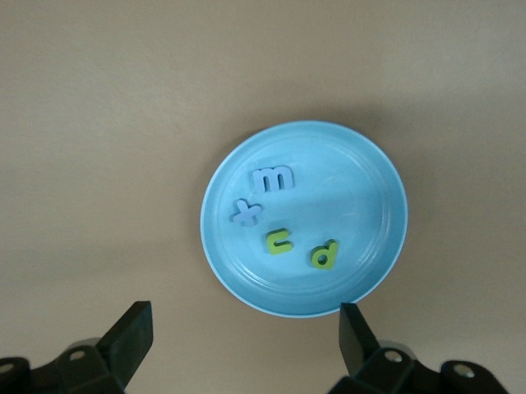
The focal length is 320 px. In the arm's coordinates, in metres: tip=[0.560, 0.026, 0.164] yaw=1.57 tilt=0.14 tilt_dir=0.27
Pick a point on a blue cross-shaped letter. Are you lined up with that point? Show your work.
Blue cross-shaped letter: pixel (247, 213)
Spot straight below the gripper: (249, 227)
Error right in the picture ≈ 0.000 m
Error up in the picture ≈ 0.015 m
Picture right, in the arm's axes = (cos(yaw), sin(yaw)) = (cos(1.57), sin(1.57)) = (0.001, 1.000)
Picture up, in the arm's axes = (-sin(yaw), cos(yaw)) = (-1.000, 0.001)
Move = error right · picture right + error up · picture up = 0.000 · (0.001, 1.000) + 0.015 · (-1.000, 0.001) = (-0.015, 0.000) m
Target = tip + move = (0.560, 0.026) + (-0.015, 0.000) = (0.545, 0.026) m
Distance to move = √((-0.015)² + 0.000²) = 0.015 m
Lined up (within 0.02 m)? 0.015 < 0.02, so yes
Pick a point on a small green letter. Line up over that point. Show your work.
Small green letter: pixel (276, 235)
Spot straight below the gripper: (249, 227)
Error right in the picture ≈ 0.028 m
Error up in the picture ≈ -0.008 m
Picture right, in the arm's axes = (cos(yaw), sin(yaw)) = (cos(1.57), sin(1.57)) = (0.001, 1.000)
Picture up, in the arm's axes = (-sin(yaw), cos(yaw)) = (-1.000, 0.001)
Move = error right · picture right + error up · picture up = 0.028 · (0.001, 1.000) + (-0.008) · (-1.000, 0.001) = (0.008, 0.028) m
Target = tip + move = (0.560, 0.026) + (0.008, 0.028) = (0.568, 0.054) m
Distance to move = √(0.008² + 0.028²) = 0.029 m
Lined up to begin with (within 0.02 m)? 0.029 ≥ 0.02, so no
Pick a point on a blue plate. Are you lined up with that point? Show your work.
Blue plate: pixel (304, 211)
Spot straight below the gripper: (249, 227)
Error right in the picture ≈ 0.057 m
Error up in the picture ≈ 0.014 m
Picture right, in the arm's axes = (cos(yaw), sin(yaw)) = (cos(1.57), sin(1.57)) = (0.001, 1.000)
Picture up, in the arm's axes = (-sin(yaw), cos(yaw)) = (-1.000, 0.001)
Move = error right · picture right + error up · picture up = 0.057 · (0.001, 1.000) + 0.014 · (-1.000, 0.001) = (-0.014, 0.057) m
Target = tip + move = (0.560, 0.026) + (-0.014, 0.057) = (0.546, 0.083) m
Distance to move = √((-0.014)² + 0.057²) = 0.059 m
Lined up (within 0.02 m)? 0.059 ≥ 0.02, so no
